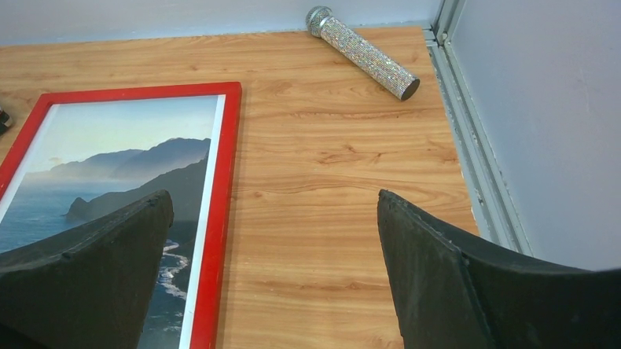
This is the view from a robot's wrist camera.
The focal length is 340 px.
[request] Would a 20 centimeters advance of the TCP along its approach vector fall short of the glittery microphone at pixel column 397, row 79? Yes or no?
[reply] yes
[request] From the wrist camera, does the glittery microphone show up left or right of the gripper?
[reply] Should be right.
